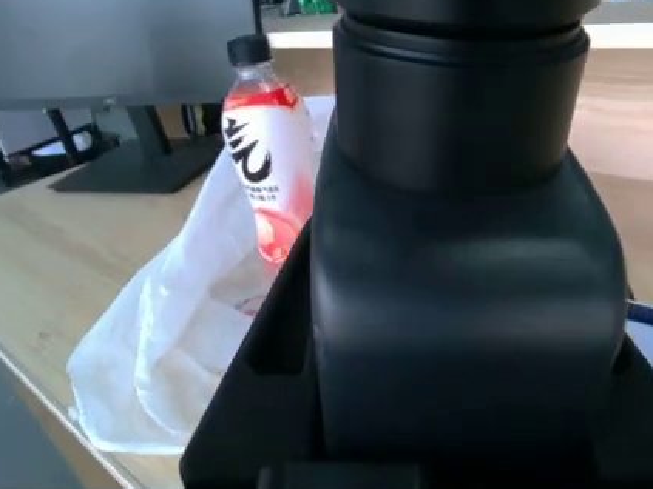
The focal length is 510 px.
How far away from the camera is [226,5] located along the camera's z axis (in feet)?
2.139

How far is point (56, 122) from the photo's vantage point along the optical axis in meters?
1.102

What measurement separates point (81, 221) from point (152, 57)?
0.241 metres

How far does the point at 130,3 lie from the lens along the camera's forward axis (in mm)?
691

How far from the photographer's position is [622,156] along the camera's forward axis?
1.679 ft

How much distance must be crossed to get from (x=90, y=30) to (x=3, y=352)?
45.1cm

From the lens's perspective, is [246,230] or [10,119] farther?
[10,119]

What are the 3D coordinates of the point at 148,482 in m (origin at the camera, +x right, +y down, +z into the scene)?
(-0.105, 0.143, 0.320)

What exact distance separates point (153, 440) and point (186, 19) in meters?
0.548

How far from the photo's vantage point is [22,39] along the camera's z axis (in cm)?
76.5

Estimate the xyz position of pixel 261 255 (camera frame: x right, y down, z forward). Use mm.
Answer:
(-53, 9, 443)

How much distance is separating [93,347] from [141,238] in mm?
262

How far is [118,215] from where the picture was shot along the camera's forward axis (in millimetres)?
722

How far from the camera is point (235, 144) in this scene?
0.386m

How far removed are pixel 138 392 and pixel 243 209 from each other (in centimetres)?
18.1

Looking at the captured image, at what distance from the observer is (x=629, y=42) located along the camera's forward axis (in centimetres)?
37.6

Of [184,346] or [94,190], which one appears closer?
[184,346]

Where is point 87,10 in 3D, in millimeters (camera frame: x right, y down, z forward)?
(-314, -312, 713)

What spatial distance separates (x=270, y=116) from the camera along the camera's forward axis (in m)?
0.370

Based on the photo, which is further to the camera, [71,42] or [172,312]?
[71,42]

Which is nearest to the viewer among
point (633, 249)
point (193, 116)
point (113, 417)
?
point (113, 417)

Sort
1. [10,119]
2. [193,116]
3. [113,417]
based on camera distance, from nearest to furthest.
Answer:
[113,417]
[193,116]
[10,119]

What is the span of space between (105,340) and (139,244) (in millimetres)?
241
